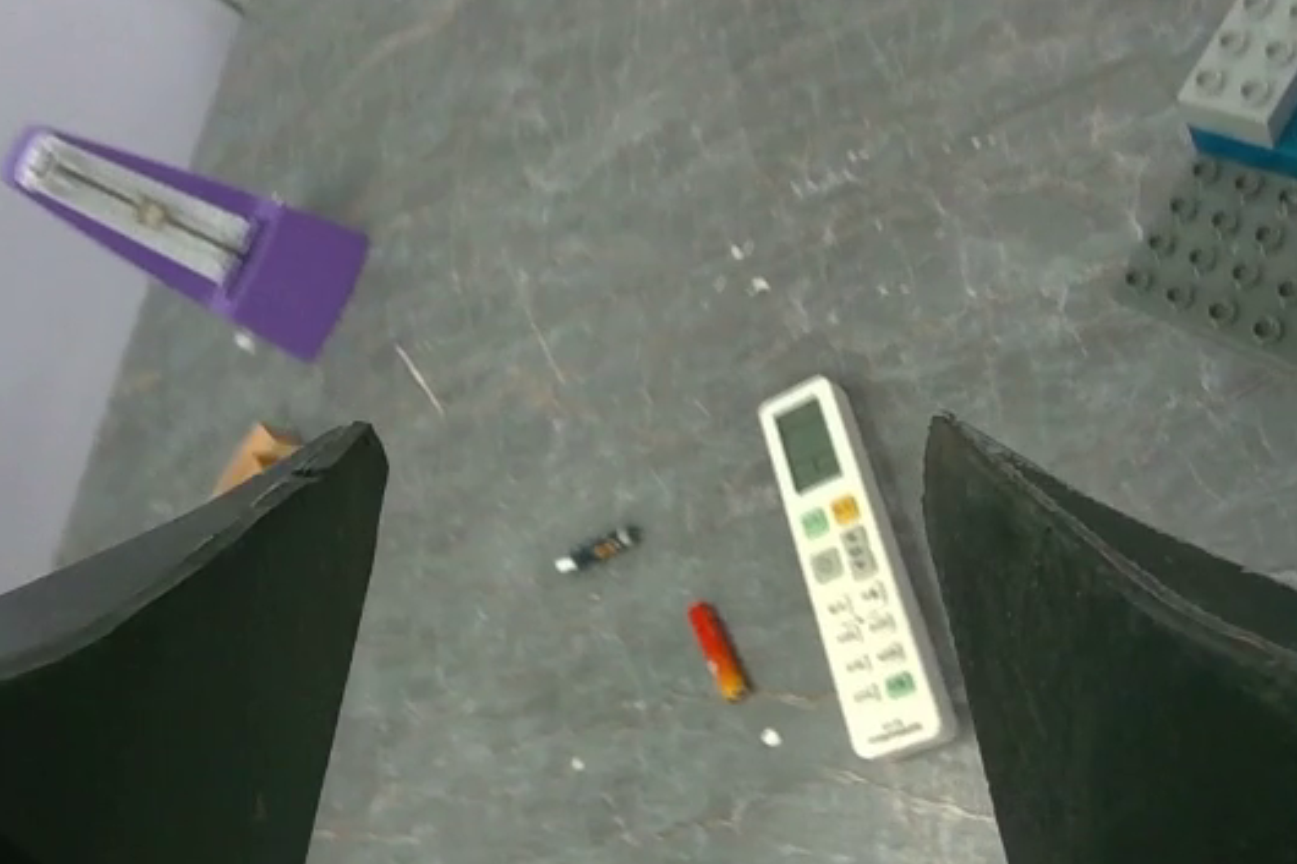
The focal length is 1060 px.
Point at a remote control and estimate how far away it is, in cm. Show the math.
Position in the image: (882, 662)
Endpoints: (800, 381), (908, 753)
Span in the image = √((908 − 800)² + (753 − 381)²) = 387 px
Real span ≈ 15.3 cm
Depth = focal length × real span ÷ span in the image = 1060 × 15.3 ÷ 387 = 41.9 cm
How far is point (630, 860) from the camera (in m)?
0.438
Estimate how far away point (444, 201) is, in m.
0.679
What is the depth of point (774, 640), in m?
0.437
